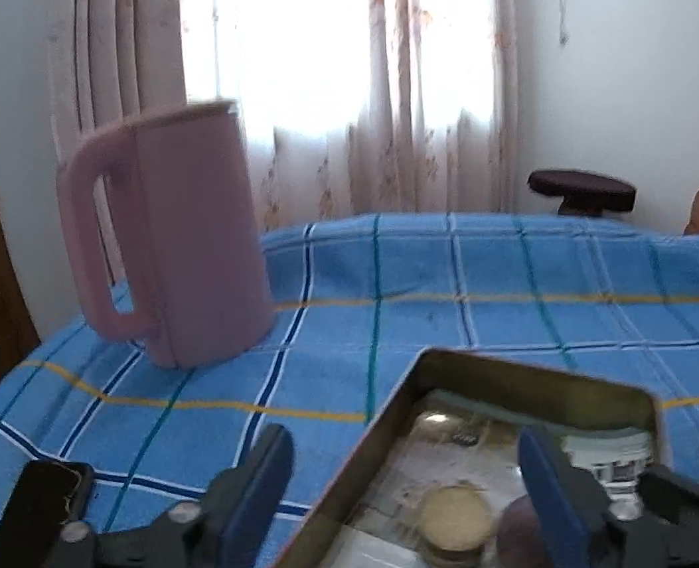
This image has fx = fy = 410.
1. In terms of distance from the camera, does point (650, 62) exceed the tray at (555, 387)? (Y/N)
Y
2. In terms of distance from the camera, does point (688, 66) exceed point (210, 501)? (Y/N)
Y
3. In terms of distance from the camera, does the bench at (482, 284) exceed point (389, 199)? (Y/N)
N
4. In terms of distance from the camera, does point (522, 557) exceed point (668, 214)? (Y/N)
N
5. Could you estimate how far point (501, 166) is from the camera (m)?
2.17
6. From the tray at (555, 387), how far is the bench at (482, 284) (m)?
0.18
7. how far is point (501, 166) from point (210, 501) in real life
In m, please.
2.39
